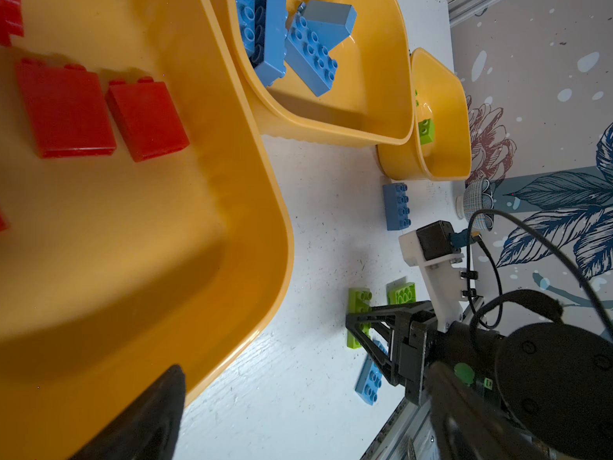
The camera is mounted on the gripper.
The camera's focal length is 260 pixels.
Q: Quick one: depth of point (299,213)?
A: 26.7 cm
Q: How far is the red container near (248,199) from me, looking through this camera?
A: 17.7 cm
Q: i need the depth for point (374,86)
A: 33.7 cm
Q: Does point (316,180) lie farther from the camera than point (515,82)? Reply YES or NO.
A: NO
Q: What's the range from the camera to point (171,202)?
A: 17.9 cm
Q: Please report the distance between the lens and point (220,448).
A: 20.0 cm
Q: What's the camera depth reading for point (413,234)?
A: 26.0 cm
